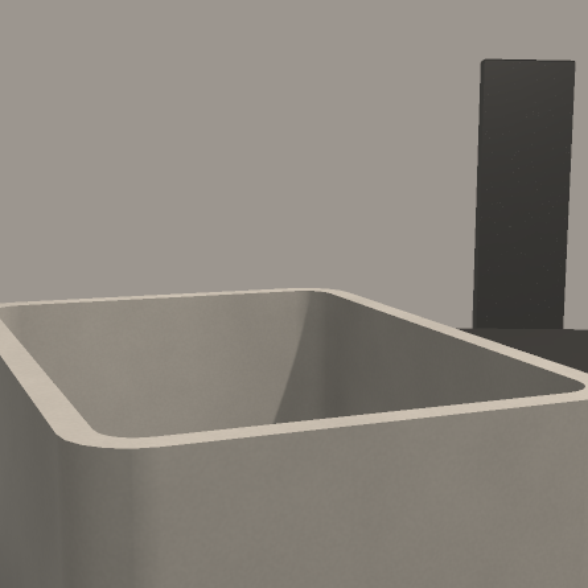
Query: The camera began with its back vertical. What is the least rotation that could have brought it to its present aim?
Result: 9°
